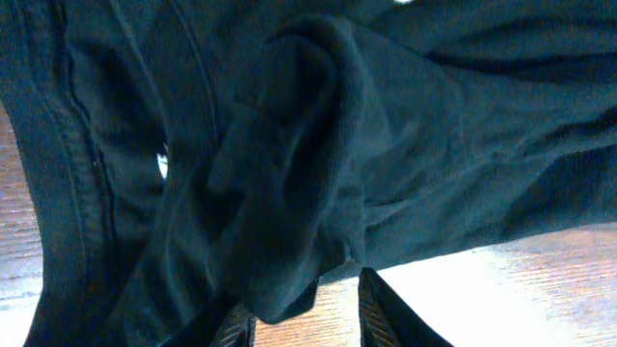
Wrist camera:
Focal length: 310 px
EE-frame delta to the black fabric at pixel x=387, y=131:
3.2 centimetres to the right, 3.2 centimetres up, 5.0 centimetres forward
